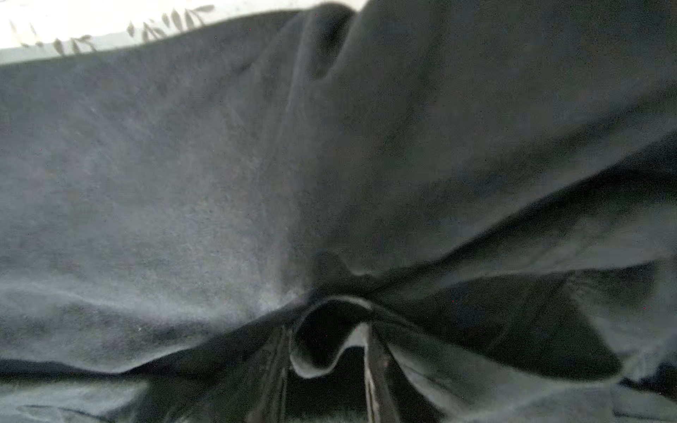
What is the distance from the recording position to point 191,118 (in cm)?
9.0

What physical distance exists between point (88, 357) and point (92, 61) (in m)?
0.128

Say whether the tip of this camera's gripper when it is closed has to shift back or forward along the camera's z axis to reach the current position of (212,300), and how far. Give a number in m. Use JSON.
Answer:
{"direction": "forward", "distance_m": 0.018}

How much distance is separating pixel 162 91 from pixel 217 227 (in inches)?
2.08

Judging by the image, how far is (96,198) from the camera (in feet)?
0.320

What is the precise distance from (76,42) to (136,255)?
0.081 m

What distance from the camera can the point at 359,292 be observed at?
10.5cm

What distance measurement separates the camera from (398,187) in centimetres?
9.1

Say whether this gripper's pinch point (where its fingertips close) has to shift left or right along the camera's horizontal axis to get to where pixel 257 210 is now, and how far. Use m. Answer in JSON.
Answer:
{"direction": "left", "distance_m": 0.028}

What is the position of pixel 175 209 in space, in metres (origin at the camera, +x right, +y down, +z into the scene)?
(-0.064, 0.001, 0.100)

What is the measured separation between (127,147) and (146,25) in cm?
4.2

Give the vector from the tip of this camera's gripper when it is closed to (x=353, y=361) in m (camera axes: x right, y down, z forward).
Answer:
(0.013, 0.015, 0.013)

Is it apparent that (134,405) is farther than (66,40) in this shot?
Yes

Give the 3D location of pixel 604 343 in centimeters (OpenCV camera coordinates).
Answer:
(9.9, 4.6, 8.5)

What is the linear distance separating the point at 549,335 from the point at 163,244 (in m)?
0.161

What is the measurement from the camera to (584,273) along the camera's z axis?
88mm

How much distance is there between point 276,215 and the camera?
0.324ft

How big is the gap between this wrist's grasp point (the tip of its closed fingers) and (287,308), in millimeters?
24

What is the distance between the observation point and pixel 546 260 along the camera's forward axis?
0.087 meters

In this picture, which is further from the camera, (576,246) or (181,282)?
(181,282)

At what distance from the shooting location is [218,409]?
10.6 cm

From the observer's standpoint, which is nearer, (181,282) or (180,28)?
(180,28)

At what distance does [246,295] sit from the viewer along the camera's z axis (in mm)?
111

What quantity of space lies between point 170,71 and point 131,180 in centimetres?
4.4

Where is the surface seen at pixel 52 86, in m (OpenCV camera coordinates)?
(-0.106, -0.044, 0.091)
